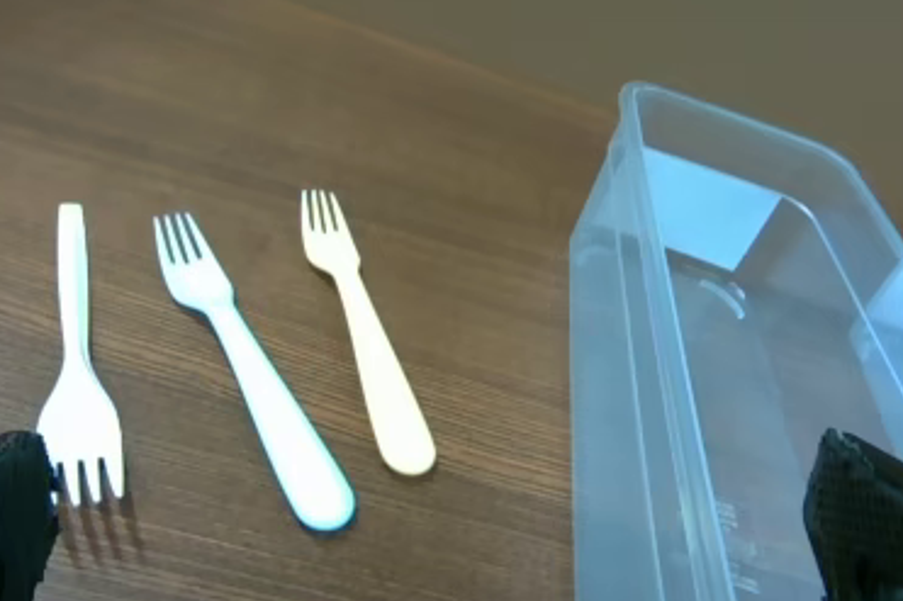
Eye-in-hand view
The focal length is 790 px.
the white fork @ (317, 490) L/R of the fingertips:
Left
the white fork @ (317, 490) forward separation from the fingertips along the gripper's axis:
5 in
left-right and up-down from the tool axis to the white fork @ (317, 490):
2 in to the left, 5 in down
